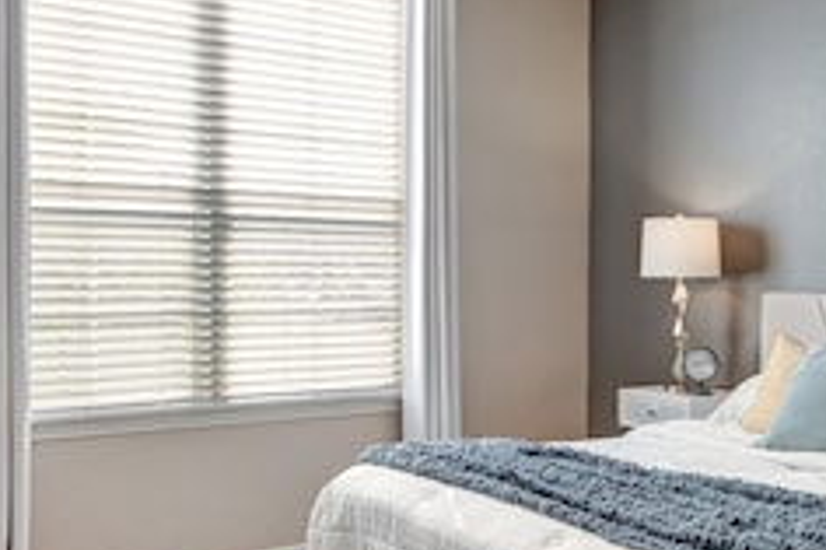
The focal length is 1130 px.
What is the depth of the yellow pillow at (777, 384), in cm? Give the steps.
Opposite edges: (793, 337), (750, 432)
Actual span ≈ 36.2 cm
Apparent span = √((793 − 750)² + (432 − 337)²) = 104 px
Depth = focal length × actual span / apparent span = 1130 × 36.2 / 104 = 393.3 cm
